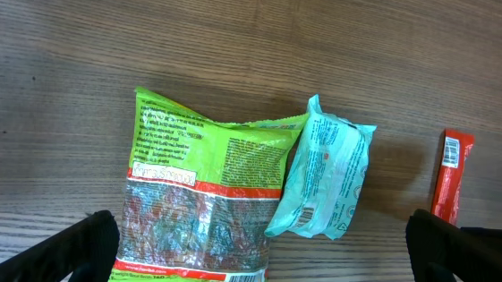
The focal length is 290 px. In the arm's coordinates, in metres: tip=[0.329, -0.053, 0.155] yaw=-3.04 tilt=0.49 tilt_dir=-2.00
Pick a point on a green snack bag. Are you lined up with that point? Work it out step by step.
Green snack bag: pixel (206, 166)
Spot straight below the gripper: (215, 159)
Error right in the picture ≈ -0.008 m
Error up in the picture ≈ -0.005 m
Picture right, in the arm's axes = (cos(yaw), sin(yaw)) = (cos(-3.04), sin(-3.04)) = (-0.995, -0.101)
Picture up, in the arm's axes = (-sin(yaw), cos(yaw)) = (0.101, -0.995)
Move = error right × picture right + error up × picture up = -0.008 × (-0.995, -0.101) + (-0.005) × (0.101, -0.995) = (0.007, 0.006) m
Goal = tip + move = (0.329, -0.053) + (0.007, 0.006) = (0.336, -0.047) m
Length of the move = √(0.007² + 0.006²) = 0.009 m
Lined up (within 0.02 m)? 0.009 < 0.02, so yes
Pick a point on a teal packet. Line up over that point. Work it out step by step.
Teal packet: pixel (326, 179)
Spot straight below the gripper: (215, 159)
Error right in the picture ≈ 0.094 m
Error up in the picture ≈ -0.019 m
Picture right, in the arm's axes = (cos(yaw), sin(yaw)) = (cos(-3.04), sin(-3.04)) = (-0.995, -0.101)
Picture up, in the arm's axes = (-sin(yaw), cos(yaw)) = (0.101, -0.995)
Move = error right × picture right + error up × picture up = 0.094 × (-0.995, -0.101) + (-0.019) × (0.101, -0.995) = (-0.095, 0.009) m
Goal = tip + move = (0.329, -0.053) + (-0.095, 0.009) = (0.234, -0.044) m
Length of the move = √((-0.095)² + 0.009²) = 0.095 m
Lined up before moving (within 0.02 m)? 0.095 ≥ 0.02, so no
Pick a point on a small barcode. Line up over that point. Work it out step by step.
Small barcode: pixel (451, 158)
Spot straight below the gripper: (215, 159)
Error right in the picture ≈ 0.269 m
Error up in the picture ≈ -0.012 m
Picture right, in the arm's axes = (cos(yaw), sin(yaw)) = (cos(-3.04), sin(-3.04)) = (-0.995, -0.101)
Picture up, in the arm's axes = (-sin(yaw), cos(yaw)) = (0.101, -0.995)
Move = error right × picture right + error up × picture up = 0.269 × (-0.995, -0.101) + (-0.012) × (0.101, -0.995) = (-0.269, -0.015) m
Goal = tip + move = (0.329, -0.053) + (-0.269, -0.015) = (0.060, -0.068) m
Length of the move = √((-0.269)² + (-0.015)²) = 0.269 m
Lined up before moving (within 0.02 m)? 0.269 ≥ 0.02, so no
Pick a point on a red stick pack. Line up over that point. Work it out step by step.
Red stick pack: pixel (458, 141)
Spot straight below the gripper: (215, 159)
Error right in the picture ≈ 0.280 m
Error up in the picture ≈ 0.007 m
Picture right, in the arm's axes = (cos(yaw), sin(yaw)) = (cos(-3.04), sin(-3.04)) = (-0.995, -0.101)
Picture up, in the arm's axes = (-sin(yaw), cos(yaw)) = (0.101, -0.995)
Move = error right × picture right + error up × picture up = 0.280 × (-0.995, -0.101) + 0.007 × (0.101, -0.995) = (-0.278, -0.035) m
Goal = tip + move = (0.329, -0.053) + (-0.278, -0.035) = (0.051, -0.088) m
Length of the move = √((-0.278)² + (-0.035)²) = 0.280 m
Lined up before moving (within 0.02 m)? 0.280 ≥ 0.02, so no
